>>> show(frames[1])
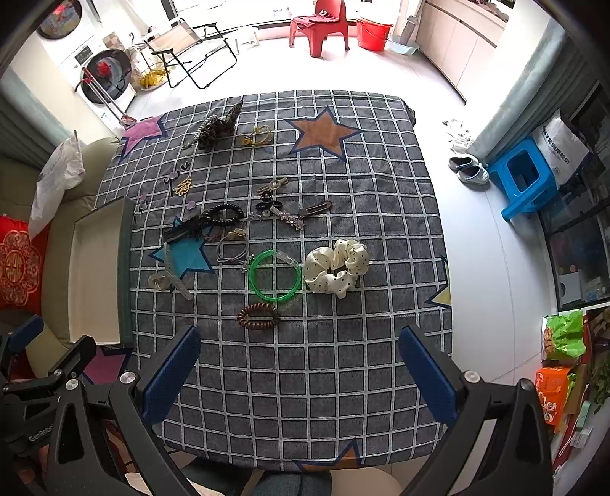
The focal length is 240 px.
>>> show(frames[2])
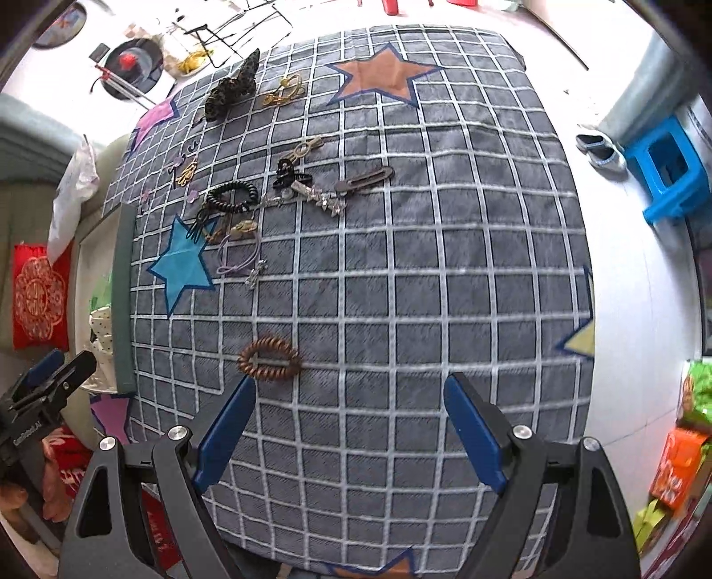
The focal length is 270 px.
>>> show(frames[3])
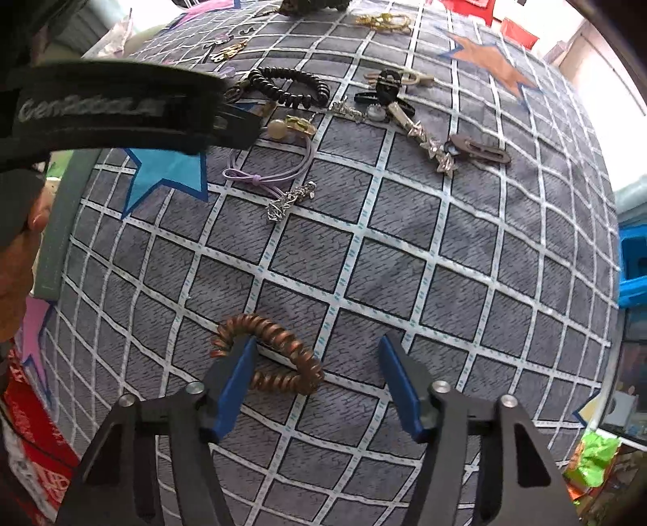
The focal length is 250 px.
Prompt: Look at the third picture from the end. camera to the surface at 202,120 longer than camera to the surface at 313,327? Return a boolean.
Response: True

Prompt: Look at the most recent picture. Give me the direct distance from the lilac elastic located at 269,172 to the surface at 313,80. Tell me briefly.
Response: The distance from the lilac elastic located at 269,172 to the surface at 313,80 is 8.5 centimetres.

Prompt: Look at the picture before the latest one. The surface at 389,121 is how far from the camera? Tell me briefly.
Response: From where the picture was taken, the surface at 389,121 is about 24.0 centimetres away.

